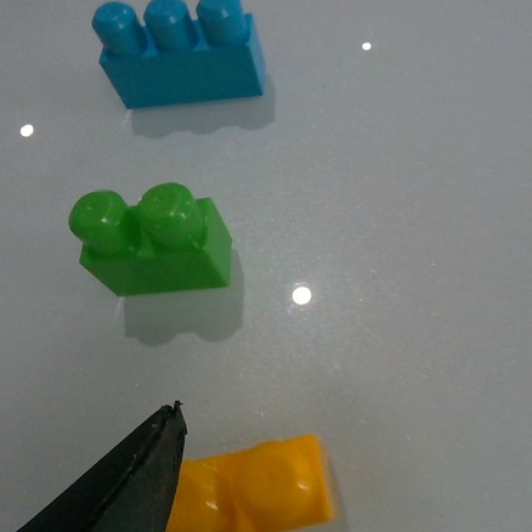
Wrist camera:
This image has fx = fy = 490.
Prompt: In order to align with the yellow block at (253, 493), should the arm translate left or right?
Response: Easy: left.

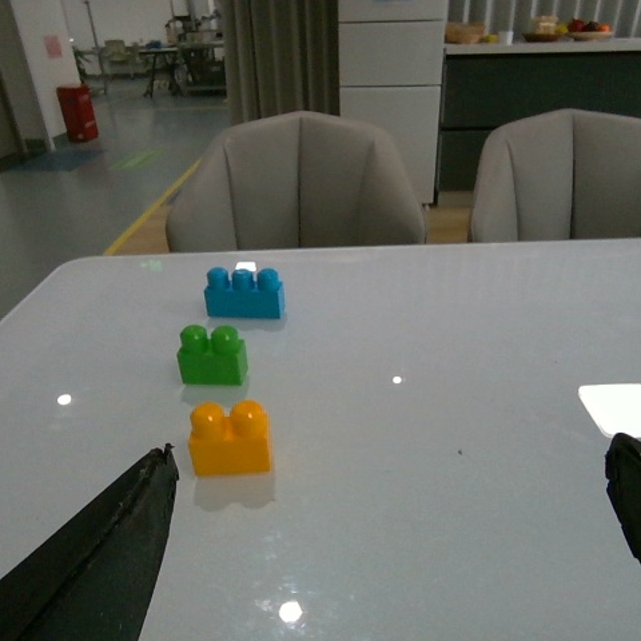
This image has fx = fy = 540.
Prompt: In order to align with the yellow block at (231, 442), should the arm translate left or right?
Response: Easy: left.

